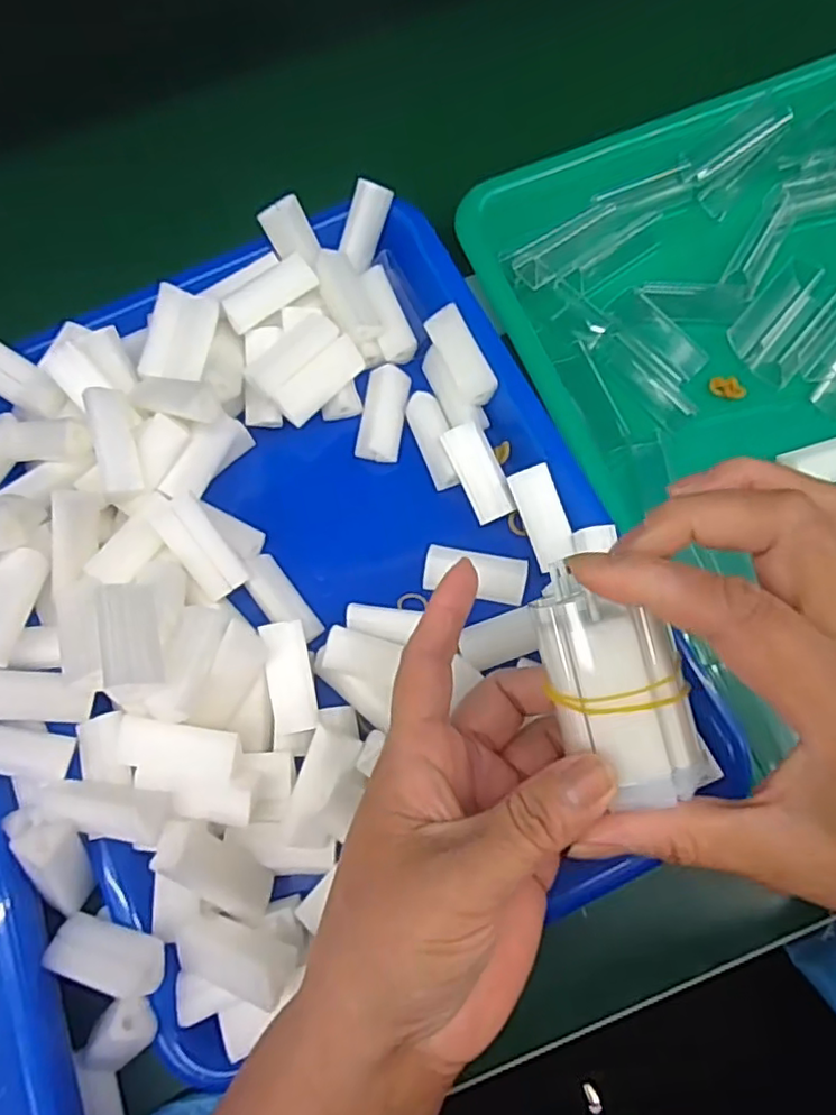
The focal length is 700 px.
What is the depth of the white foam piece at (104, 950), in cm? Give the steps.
Endpoints: (52, 939), (163, 977)
Real size ≈ 4.3 cm
Apparent size = √((163 − 52)² + (977 − 939)²) = 117 px
Distance = focal length × real size ÷ apparent size = 700 × 4.3 ÷ 117 = 25.7 cm
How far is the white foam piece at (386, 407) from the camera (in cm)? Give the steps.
Endpoints: (393, 364), (374, 462)
Real size ≈ 4.8 cm
Apparent size = √((393 − 374)² + (462 − 364)²) = 100 px
Distance = focal length × real size ÷ apparent size = 700 × 4.8 ÷ 100 = 33.6 cm
